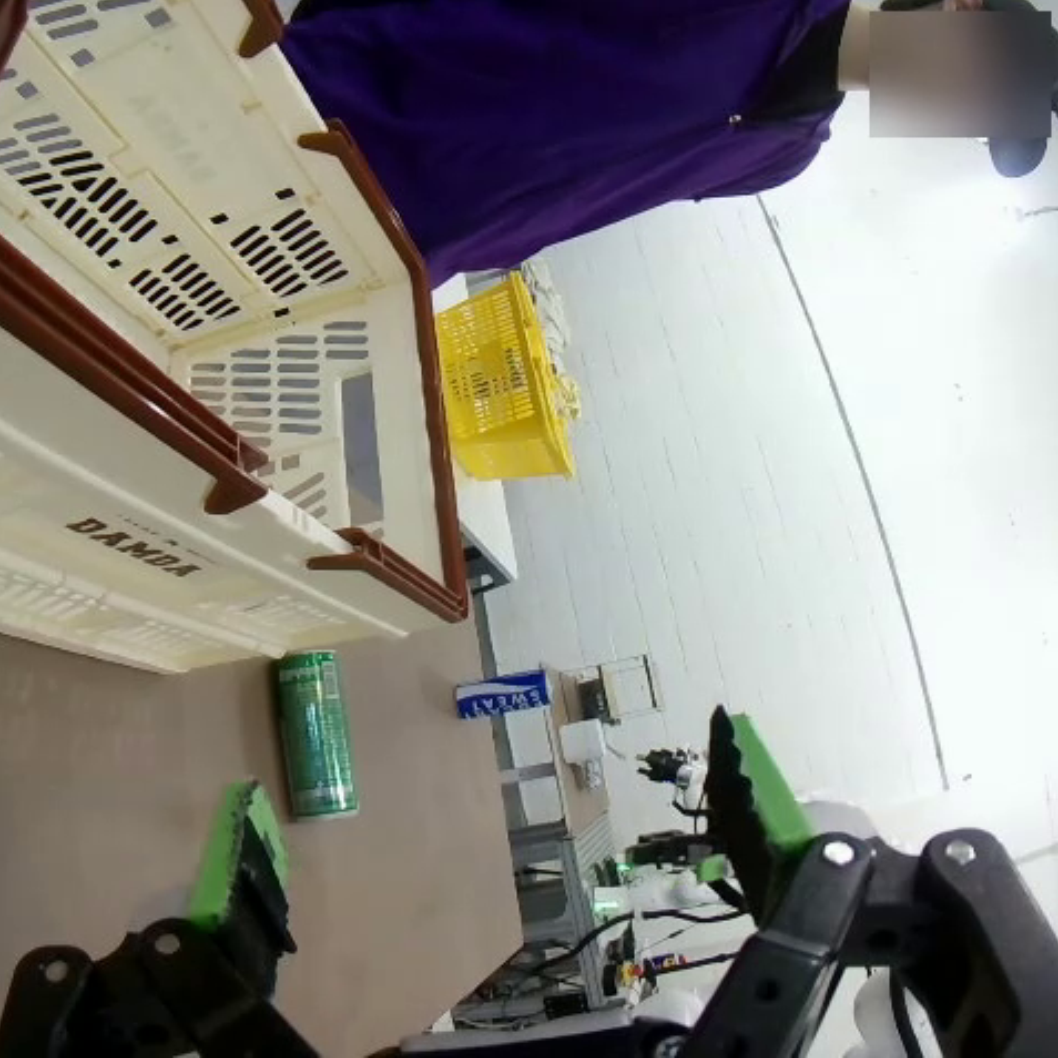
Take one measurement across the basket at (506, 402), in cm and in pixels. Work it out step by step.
Real size ~ 36.2 cm
Edge pixels: (496, 286), (518, 478)
Size in pixels = sqrt((518 - 496)**2 + (478 - 286)**2) = 193 px
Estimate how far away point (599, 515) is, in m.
4.448
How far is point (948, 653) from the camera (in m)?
3.569
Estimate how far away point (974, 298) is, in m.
3.809
